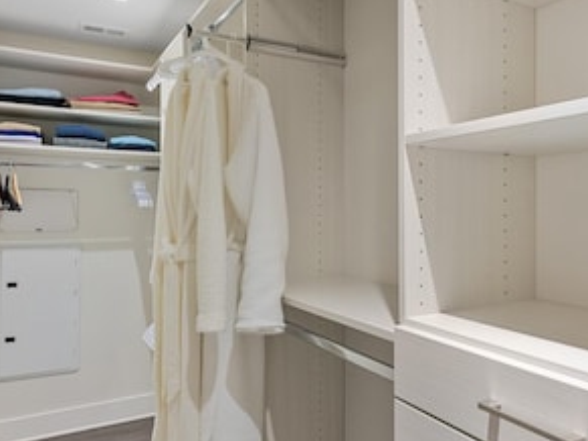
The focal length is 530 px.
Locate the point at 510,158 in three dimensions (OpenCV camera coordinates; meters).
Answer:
(0.52, -0.15, 1.17)

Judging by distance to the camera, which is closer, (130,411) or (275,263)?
(275,263)

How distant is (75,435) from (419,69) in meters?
3.50

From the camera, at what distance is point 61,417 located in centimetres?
371

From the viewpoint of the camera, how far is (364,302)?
1450 mm

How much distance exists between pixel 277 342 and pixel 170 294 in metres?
0.40

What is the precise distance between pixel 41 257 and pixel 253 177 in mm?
2520

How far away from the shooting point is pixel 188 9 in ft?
10.2

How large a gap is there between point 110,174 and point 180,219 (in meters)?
2.26

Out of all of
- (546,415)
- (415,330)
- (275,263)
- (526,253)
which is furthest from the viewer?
(275,263)

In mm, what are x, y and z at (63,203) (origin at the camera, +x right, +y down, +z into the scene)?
(-1456, -124, 3703)

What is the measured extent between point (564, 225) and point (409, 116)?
1.45ft

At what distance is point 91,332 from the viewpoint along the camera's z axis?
12.5ft

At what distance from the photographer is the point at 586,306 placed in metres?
1.08

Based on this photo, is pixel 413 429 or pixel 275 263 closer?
pixel 413 429

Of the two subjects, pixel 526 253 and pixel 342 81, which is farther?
pixel 342 81

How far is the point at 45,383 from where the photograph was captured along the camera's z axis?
145 inches

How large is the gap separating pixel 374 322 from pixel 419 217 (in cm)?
28

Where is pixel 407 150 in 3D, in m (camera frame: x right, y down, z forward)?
(0.24, -0.15, 1.06)

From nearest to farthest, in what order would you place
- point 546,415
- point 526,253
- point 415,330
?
point 546,415 → point 415,330 → point 526,253

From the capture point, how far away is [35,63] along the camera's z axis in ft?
11.7

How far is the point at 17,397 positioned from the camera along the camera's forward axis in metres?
3.64

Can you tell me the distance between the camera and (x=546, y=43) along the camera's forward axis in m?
1.15
